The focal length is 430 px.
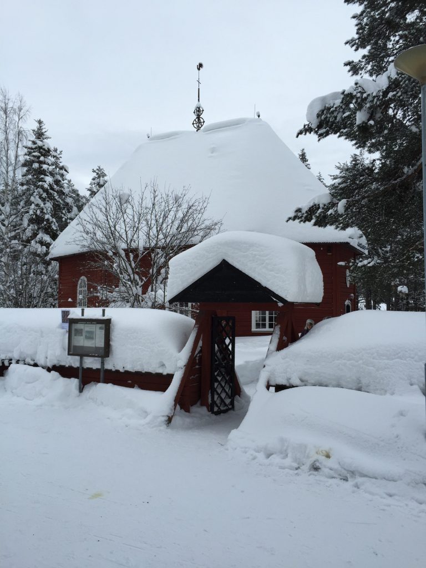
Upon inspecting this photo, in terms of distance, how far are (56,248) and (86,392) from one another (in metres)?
14.6

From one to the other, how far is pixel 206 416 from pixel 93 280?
1290 centimetres

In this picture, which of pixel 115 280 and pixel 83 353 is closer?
pixel 83 353

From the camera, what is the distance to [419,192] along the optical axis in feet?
33.8

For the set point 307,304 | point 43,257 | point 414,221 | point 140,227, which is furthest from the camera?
point 43,257

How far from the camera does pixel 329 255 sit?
16906 millimetres

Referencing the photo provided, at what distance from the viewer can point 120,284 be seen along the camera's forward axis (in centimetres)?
1513

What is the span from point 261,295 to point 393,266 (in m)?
6.08

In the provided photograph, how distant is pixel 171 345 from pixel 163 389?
0.84 meters

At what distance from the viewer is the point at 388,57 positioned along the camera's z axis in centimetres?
1092

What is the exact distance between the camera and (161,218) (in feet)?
48.5

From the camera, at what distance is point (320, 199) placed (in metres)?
10.6

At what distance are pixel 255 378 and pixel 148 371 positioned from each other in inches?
164

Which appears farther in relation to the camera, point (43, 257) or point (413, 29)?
point (43, 257)

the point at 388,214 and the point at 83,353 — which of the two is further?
the point at 388,214

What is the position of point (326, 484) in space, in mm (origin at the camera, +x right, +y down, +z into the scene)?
(1286, 2262, 4883)

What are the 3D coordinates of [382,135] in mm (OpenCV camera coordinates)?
(4466, -3925, 11406)

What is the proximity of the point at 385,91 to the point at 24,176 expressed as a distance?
2172 cm

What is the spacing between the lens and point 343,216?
10375mm

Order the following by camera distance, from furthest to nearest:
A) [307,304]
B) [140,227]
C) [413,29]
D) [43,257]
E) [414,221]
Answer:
[43,257] > [140,227] > [414,221] > [413,29] > [307,304]

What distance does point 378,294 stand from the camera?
24281 mm

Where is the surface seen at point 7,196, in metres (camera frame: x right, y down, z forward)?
(-8.33, -3.54, 17.55)

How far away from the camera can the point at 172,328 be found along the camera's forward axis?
8.19 m
